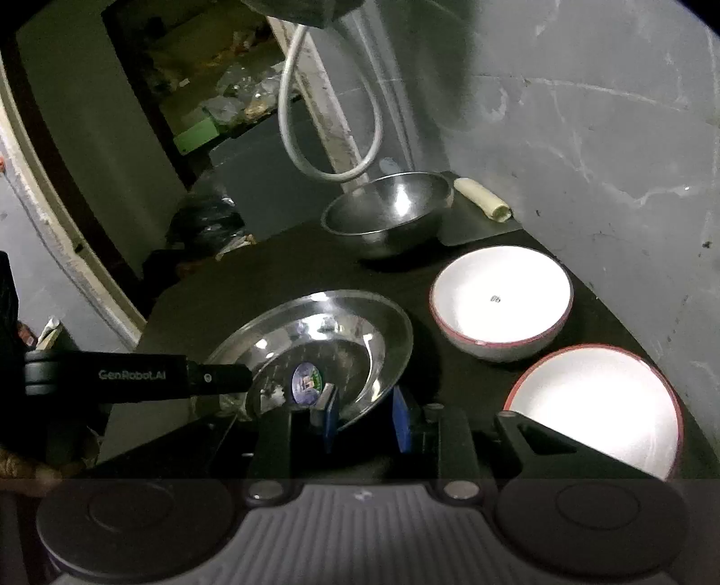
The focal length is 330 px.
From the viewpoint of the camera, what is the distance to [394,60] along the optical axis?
401 millimetres

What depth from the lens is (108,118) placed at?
1203 mm

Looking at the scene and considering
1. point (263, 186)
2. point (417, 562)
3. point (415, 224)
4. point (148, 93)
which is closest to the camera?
point (417, 562)

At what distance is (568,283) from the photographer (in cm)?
17.0

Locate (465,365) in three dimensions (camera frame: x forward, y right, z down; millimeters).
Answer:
(203, 62, 35)

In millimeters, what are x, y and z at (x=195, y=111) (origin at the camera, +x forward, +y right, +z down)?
(1480, -976, -1129)

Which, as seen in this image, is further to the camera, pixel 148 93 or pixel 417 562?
pixel 148 93

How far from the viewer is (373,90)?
49.4cm

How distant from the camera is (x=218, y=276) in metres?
0.431

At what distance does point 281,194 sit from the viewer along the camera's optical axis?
102.8cm

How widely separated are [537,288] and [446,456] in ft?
0.535

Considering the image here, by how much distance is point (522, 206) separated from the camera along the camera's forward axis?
27.4cm

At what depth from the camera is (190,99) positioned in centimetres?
142.8

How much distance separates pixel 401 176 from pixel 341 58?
386 mm

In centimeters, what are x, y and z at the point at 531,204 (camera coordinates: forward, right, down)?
(25.3, 14.2, -9.0)

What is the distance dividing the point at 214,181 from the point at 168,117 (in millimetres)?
549

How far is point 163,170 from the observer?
1.558 m

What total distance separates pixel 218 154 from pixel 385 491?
3.606 ft

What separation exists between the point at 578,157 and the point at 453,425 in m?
0.188

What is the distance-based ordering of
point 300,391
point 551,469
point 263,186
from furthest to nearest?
point 263,186, point 300,391, point 551,469

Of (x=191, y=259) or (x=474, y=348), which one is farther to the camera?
(x=191, y=259)

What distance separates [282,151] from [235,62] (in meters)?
1.055

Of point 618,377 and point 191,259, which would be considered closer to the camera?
point 618,377
